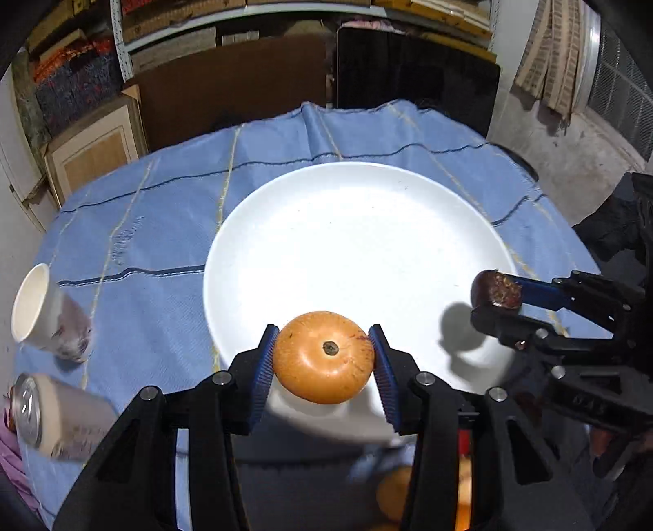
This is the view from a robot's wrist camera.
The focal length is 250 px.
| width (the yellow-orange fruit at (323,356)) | 4 cm |
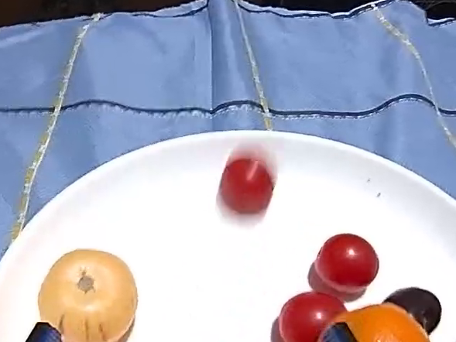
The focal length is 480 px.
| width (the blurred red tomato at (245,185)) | 3 cm |
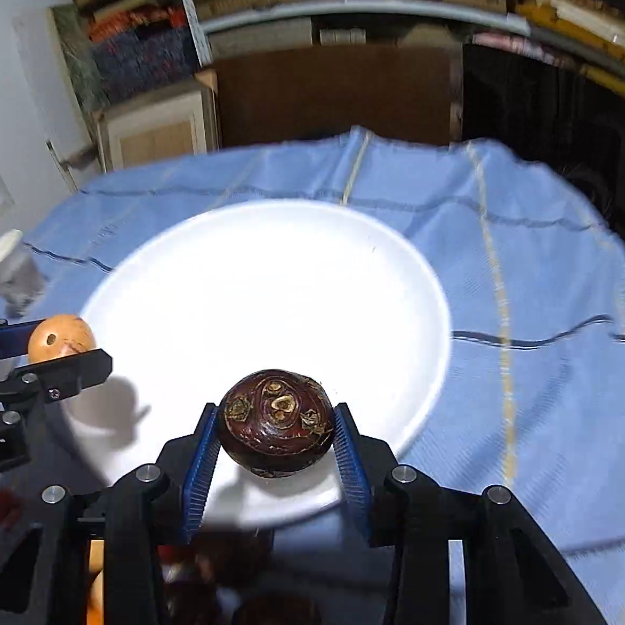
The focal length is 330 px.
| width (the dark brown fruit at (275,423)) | 4 cm |
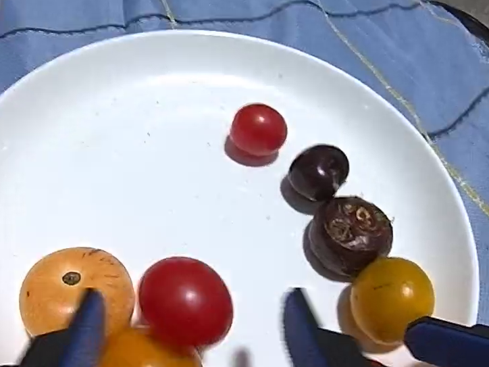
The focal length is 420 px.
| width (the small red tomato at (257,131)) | 3 cm |
